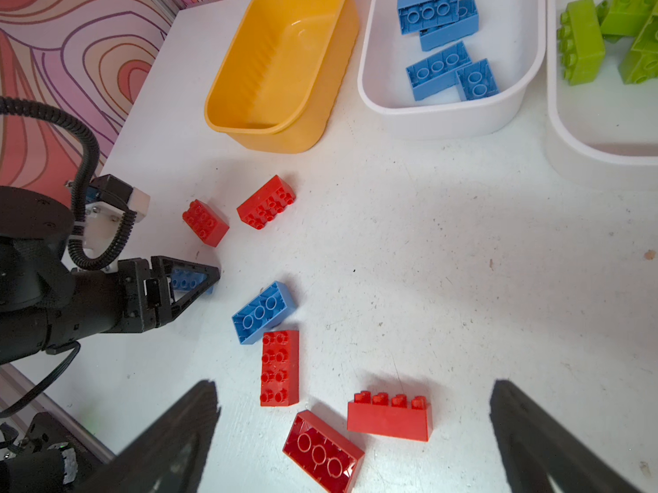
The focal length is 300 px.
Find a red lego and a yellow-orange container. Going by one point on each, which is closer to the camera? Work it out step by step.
Red lego: at (275, 195), depth: about 35.0 cm
Yellow-orange container: at (283, 68), depth: about 45.1 cm
Compare the depths: 35.0 < 45.1
Closer to the camera: red lego
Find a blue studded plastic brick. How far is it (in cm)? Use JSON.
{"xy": [426, 7], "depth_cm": 31.6}
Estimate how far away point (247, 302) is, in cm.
34.7
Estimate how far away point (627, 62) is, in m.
0.254
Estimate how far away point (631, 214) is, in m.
0.236
